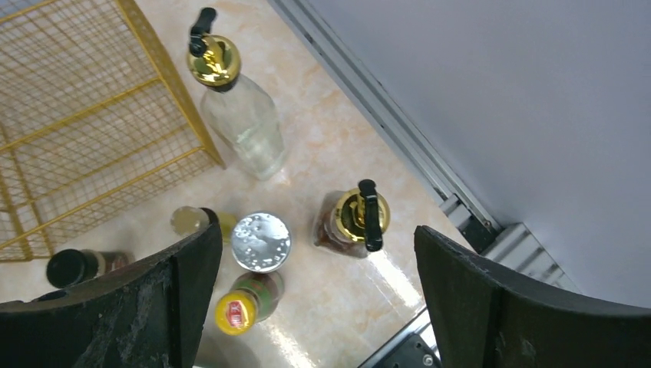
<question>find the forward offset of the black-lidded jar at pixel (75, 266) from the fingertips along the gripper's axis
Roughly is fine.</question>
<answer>Along the gripper's pointing direction, the black-lidded jar at pixel (75, 266) lies ahead of the fingertips by 3 inches.</answer>
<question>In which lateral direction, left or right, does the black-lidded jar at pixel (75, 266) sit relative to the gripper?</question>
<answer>Relative to the gripper, the black-lidded jar at pixel (75, 266) is on the left.</answer>
